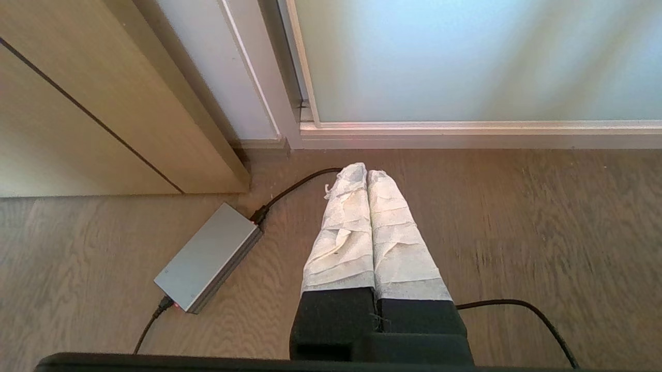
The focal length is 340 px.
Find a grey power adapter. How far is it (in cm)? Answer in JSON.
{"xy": [207, 258], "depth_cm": 65.9}
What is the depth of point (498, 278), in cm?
65.9
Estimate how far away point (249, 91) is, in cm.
61.0
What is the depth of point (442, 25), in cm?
51.3
